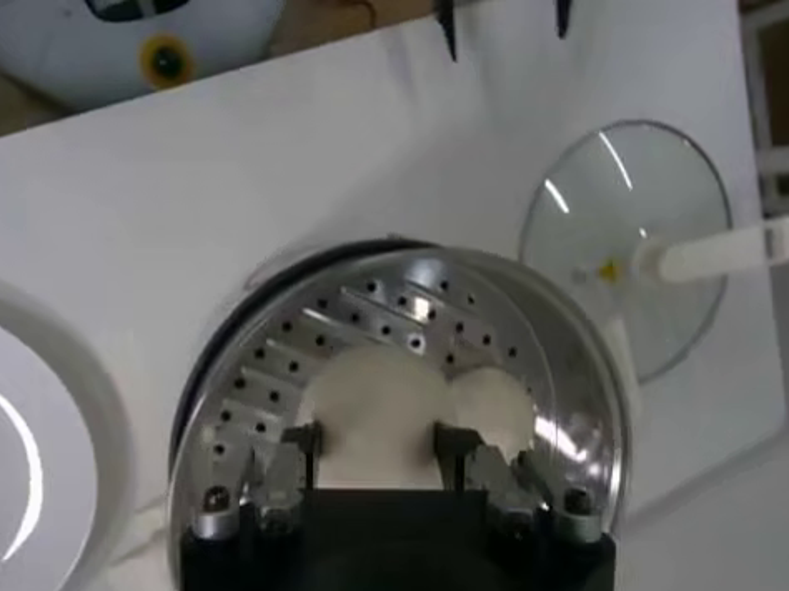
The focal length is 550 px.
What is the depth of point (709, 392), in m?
0.68
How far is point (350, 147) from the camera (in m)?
0.50
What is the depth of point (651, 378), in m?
0.65
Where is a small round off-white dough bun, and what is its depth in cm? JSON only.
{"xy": [491, 398], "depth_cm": 38.8}
